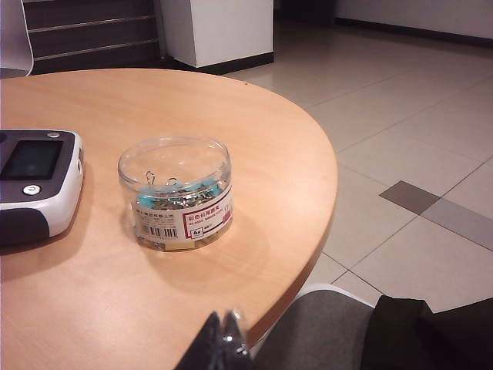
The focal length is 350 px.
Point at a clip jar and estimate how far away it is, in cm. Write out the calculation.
Pixel: (176, 193)
Opposite edges: (124, 196), (232, 190)
Apparent size = sqrt((232 - 124)**2 + (196 - 190)**2) = 108 px
True size ~ 9.1 cm
Depth = focal length * true size / apparent size = 350 * 9.1 / 108 = 29.5 cm
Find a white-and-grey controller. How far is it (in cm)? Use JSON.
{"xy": [35, 186], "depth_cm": 31.4}
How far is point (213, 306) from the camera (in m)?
0.258
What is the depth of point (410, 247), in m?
1.326
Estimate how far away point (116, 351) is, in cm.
23.0
